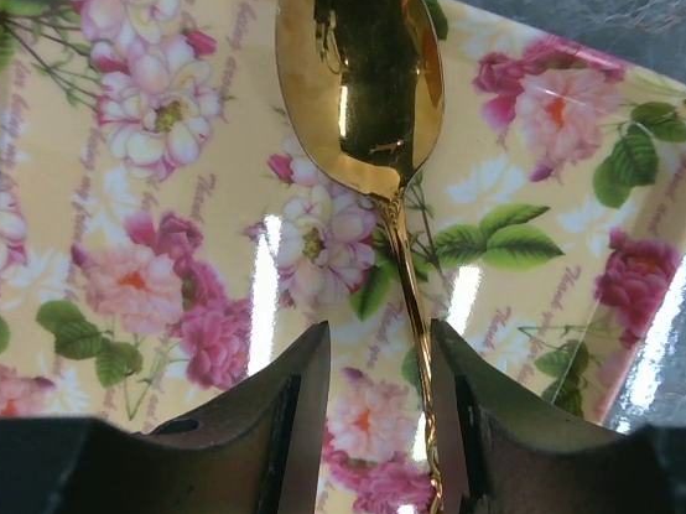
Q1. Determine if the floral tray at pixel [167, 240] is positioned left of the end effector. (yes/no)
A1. yes

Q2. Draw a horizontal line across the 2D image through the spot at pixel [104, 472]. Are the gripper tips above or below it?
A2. above

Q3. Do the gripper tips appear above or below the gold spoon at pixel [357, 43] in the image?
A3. below

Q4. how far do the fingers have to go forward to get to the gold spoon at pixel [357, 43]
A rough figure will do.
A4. around 0.04 metres

